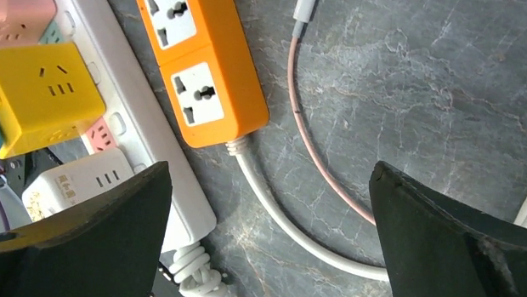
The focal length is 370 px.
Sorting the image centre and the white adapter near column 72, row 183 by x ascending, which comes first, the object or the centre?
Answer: the object
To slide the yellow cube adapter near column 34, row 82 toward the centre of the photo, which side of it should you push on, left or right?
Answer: left
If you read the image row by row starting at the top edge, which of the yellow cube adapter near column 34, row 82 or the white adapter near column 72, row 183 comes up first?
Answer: the yellow cube adapter
